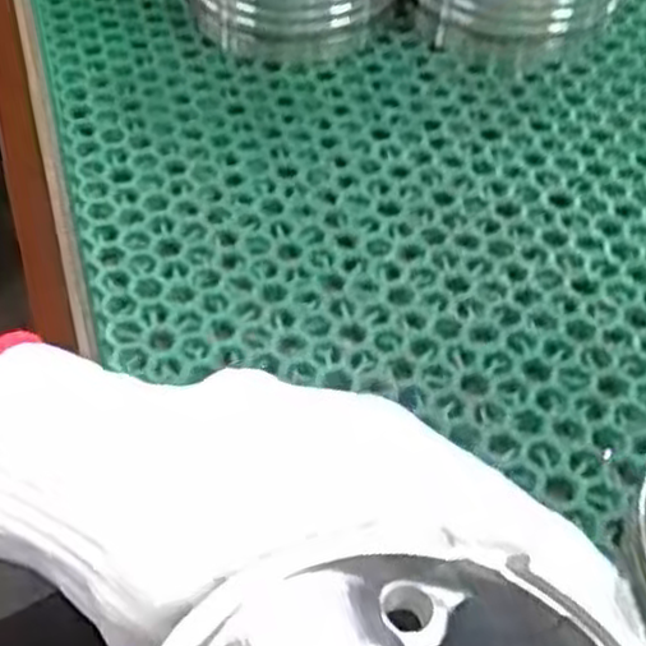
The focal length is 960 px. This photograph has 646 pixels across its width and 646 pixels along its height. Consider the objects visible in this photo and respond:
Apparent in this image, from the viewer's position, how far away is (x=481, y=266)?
34.5cm

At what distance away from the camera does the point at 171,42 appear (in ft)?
1.392

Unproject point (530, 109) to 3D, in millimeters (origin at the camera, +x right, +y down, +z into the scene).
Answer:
(83, -86, 400)

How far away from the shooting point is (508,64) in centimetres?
41.6

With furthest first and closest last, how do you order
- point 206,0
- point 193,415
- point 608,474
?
point 206,0 > point 608,474 > point 193,415

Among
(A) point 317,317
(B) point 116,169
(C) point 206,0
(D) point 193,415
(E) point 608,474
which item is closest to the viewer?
(D) point 193,415

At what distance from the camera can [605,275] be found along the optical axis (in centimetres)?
34.4

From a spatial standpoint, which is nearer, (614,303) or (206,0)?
(614,303)

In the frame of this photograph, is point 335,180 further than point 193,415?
Yes

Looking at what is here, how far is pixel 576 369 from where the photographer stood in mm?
318

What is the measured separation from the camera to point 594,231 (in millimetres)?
357

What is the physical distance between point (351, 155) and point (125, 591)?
0.768ft

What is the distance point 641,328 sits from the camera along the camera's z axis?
32.9 cm

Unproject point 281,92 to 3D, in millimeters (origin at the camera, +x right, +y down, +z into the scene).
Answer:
(-18, -96, 402)

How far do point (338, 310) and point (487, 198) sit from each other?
3.10 inches

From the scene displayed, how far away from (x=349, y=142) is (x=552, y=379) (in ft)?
0.427

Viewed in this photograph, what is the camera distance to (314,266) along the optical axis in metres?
0.341

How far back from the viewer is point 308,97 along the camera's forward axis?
0.401 m

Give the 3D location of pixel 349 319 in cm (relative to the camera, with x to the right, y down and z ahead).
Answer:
(0.8, -0.1, 32.5)

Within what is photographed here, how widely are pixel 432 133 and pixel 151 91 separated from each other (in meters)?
0.118

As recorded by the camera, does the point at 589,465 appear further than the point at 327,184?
No

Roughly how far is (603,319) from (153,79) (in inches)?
8.25

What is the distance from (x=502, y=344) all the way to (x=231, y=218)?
0.353 ft
